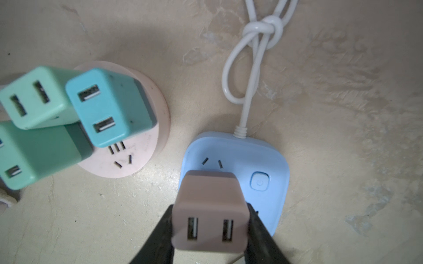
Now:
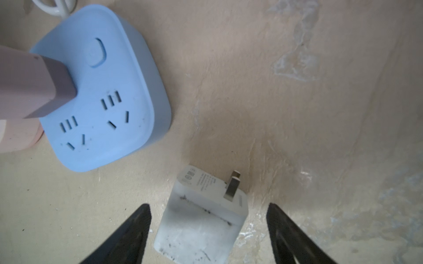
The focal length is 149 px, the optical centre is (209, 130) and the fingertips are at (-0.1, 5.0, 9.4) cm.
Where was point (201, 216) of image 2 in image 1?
out of view
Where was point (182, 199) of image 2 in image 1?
out of view
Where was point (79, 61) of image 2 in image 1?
[243, 177]
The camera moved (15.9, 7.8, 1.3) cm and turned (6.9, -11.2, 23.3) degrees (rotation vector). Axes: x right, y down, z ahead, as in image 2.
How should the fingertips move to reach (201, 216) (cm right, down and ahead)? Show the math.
In image 1: out of view, so can't triangulate
Depth by eye ≈ 9.8 cm
Right of the camera ≈ -0.5 cm
Down from the camera ≈ 5.3 cm
Offset = (right, down, depth) − fingertips = (-0.5, 5.3, 9.8) − (-0.1, 5.0, 9.4) = (-0.4, 0.3, 0.4) cm
Between the fingers? yes
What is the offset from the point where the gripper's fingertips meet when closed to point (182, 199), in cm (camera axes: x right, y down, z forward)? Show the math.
In image 1: out of view, so can't triangulate
Depth by eye ≈ 10.0 cm
Right of the camera ≈ -1.7 cm
Down from the camera ≈ 4.4 cm
Offset = (right, down, depth) − fingertips = (-1.7, 4.4, 10.0) − (-0.1, 5.0, 9.4) = (-1.6, -0.6, 0.6) cm
Between the fingers? maybe
